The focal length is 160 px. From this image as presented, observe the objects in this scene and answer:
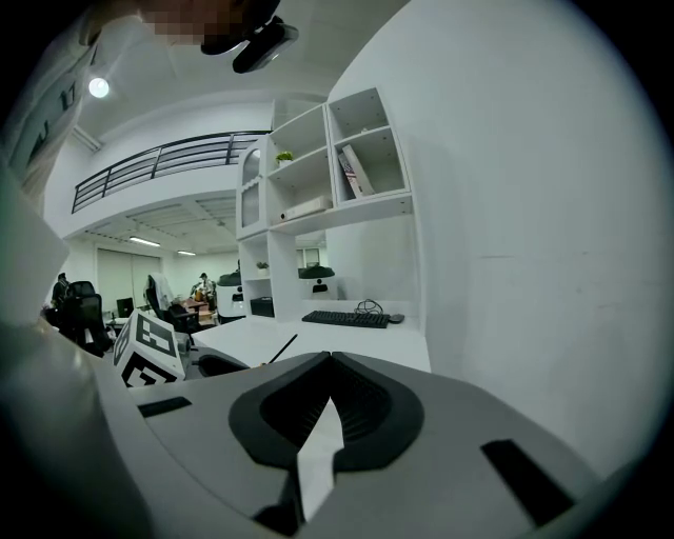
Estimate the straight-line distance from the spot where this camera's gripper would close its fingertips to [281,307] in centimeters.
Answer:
80.1

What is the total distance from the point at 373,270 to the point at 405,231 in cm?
44.3

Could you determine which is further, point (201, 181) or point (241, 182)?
point (201, 181)

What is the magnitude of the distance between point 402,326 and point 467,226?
0.50m

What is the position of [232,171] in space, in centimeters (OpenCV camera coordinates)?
(-159.4, -167.4, 200.9)

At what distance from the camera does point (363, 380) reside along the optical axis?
0.243 feet

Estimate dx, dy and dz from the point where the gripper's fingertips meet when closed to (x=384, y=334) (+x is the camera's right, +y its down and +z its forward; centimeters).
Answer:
(20.9, 17.1, 48.1)

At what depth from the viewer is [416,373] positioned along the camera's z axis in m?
0.07

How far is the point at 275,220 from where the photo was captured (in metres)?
0.78

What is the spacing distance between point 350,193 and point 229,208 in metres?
3.31

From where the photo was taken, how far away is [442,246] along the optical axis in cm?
65.0

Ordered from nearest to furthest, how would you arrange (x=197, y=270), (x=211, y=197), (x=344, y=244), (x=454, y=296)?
(x=454, y=296) → (x=344, y=244) → (x=211, y=197) → (x=197, y=270)

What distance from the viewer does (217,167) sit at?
1.93 m

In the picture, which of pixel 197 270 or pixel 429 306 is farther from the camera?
pixel 197 270

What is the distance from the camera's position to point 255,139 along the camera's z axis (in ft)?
7.42

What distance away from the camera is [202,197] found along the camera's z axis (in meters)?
2.03

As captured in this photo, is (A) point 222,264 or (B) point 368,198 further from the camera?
(A) point 222,264

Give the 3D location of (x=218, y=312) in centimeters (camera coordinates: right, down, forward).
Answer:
(-110.4, 34.1, 133.3)

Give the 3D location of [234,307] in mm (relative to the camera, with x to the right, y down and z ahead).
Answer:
(-915, 288, 1333)

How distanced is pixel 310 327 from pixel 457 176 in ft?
3.14

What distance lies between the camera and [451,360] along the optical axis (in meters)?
0.61

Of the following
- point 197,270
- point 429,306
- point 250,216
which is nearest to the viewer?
point 429,306

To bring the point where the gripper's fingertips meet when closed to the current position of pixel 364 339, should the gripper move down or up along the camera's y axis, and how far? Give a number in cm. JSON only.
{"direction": "down", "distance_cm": 18.0}

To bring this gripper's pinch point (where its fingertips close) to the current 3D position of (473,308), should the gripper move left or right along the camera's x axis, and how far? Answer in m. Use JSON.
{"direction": "right", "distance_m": 0.581}

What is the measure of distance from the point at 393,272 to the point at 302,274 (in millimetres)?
930

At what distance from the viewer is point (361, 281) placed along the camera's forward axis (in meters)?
1.44

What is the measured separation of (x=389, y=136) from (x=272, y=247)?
776mm
